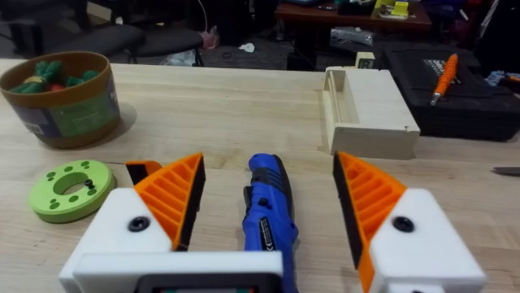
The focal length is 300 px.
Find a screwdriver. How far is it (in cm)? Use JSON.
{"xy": [269, 207], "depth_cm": 30.9}
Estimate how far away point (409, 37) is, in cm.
310.1
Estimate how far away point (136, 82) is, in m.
0.598
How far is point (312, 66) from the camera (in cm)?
157.1
